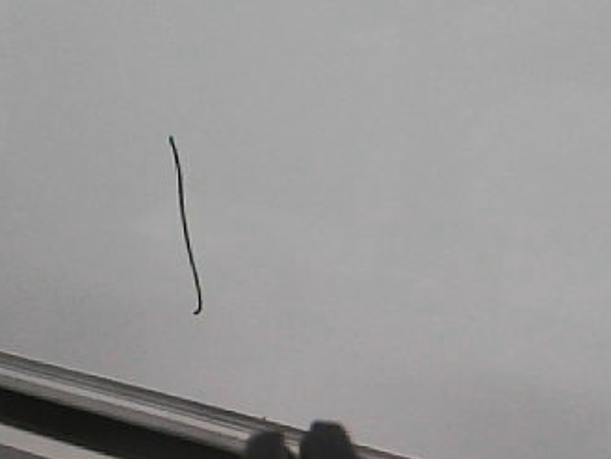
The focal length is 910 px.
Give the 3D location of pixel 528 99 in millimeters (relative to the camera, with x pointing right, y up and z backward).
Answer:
(72, 42, -296)

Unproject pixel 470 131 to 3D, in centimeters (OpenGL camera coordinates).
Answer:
(5.6, 3.3, -30.9)

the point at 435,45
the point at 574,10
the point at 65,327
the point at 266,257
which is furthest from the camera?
the point at 65,327

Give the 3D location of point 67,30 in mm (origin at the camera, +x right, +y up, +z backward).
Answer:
(-95, 80, -367)

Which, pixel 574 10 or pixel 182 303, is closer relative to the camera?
pixel 574 10

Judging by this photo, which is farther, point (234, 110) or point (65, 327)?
point (65, 327)

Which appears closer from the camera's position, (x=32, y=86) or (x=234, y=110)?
(x=234, y=110)

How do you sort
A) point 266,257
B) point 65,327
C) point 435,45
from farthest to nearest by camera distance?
point 65,327 → point 266,257 → point 435,45

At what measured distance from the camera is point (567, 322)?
319 mm

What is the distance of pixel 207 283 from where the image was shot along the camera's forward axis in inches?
15.14

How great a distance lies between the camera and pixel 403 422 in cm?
36.7

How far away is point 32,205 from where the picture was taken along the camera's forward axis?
412 millimetres

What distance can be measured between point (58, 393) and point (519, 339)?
0.236 meters

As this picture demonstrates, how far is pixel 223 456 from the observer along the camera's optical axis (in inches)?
16.70

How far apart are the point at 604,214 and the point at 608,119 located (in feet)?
0.105

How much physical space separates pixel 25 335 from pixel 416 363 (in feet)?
0.674

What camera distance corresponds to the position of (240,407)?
1.323 feet

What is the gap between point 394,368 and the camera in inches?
14.12

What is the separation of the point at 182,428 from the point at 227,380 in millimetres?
39

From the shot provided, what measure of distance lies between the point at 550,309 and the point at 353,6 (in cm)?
12.5

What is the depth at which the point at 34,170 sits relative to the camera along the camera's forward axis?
0.404 meters

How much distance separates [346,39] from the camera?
316 millimetres

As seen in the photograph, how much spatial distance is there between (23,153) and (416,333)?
191 mm
